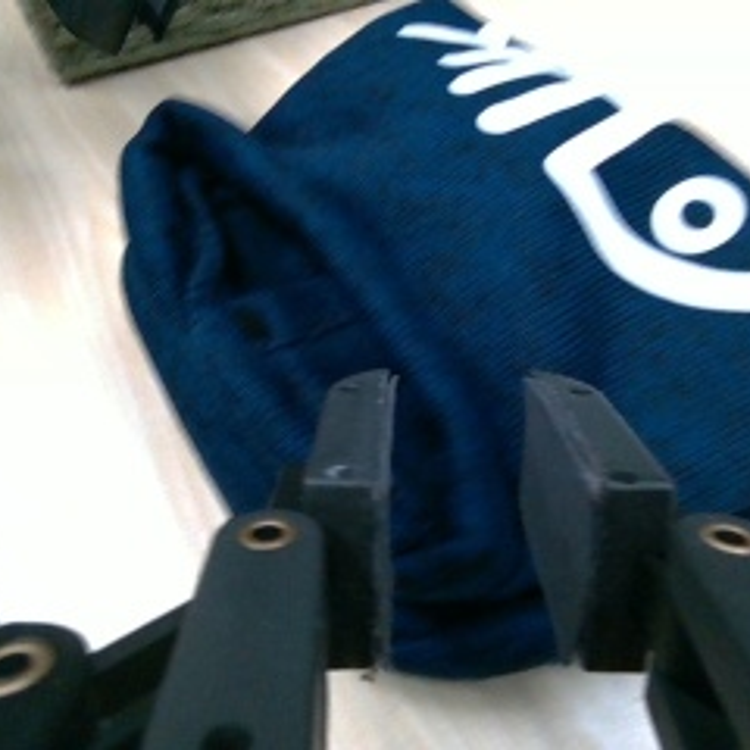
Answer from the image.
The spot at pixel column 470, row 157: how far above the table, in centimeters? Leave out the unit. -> 5.5
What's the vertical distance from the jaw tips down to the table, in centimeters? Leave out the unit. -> 7.6
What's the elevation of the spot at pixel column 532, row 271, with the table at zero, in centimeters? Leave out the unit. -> 4.8
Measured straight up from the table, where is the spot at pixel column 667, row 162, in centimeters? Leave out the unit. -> 5.9
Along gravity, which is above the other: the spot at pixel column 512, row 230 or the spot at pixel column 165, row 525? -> spot at pixel column 512, row 230
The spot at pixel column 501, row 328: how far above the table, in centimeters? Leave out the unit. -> 4.1
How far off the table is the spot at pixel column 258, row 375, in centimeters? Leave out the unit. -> 3.7
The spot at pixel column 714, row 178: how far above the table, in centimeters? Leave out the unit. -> 5.7
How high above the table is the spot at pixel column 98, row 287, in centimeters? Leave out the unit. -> 0.0
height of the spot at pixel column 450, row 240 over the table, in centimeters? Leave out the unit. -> 4.8
